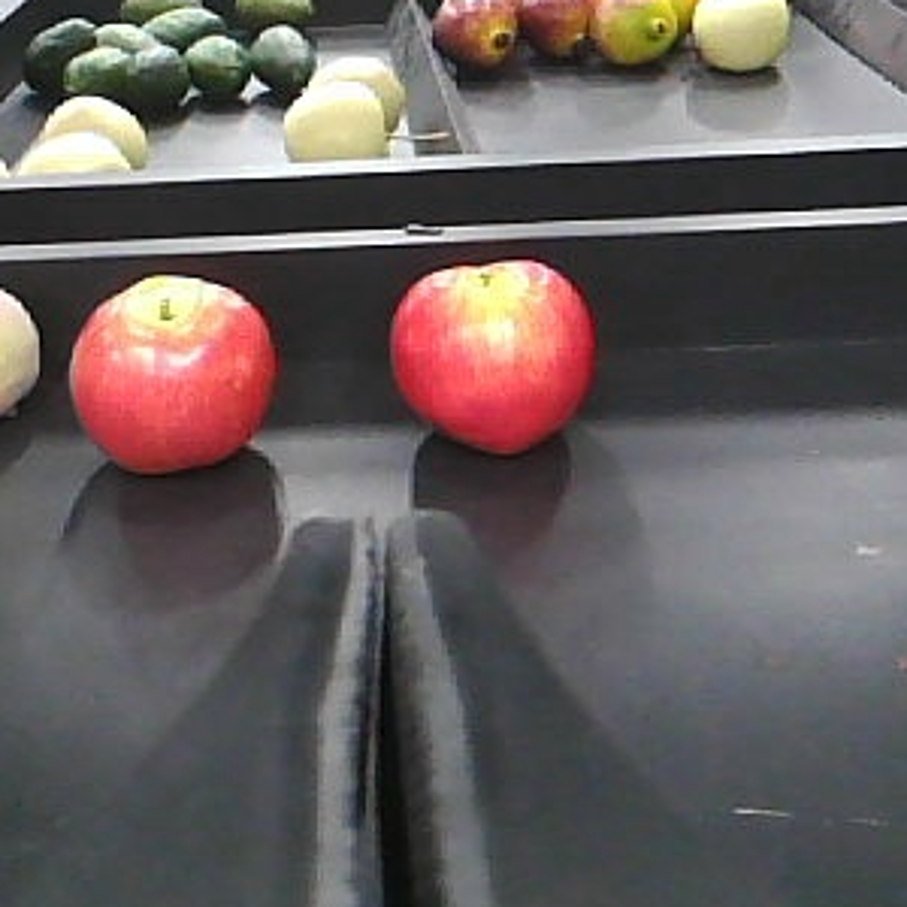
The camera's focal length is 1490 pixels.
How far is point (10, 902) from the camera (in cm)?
6.6
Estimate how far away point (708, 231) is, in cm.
80.0
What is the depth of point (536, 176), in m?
0.91
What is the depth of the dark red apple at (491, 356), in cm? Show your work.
Actual span ≈ 9.7 cm
Edges: (391, 356), (594, 356)
Span in pixels = 594 − 391 = 203 px
Depth = focal length × actual span / span in pixels = 1490 × 9.7 / 203 = 71.2 cm
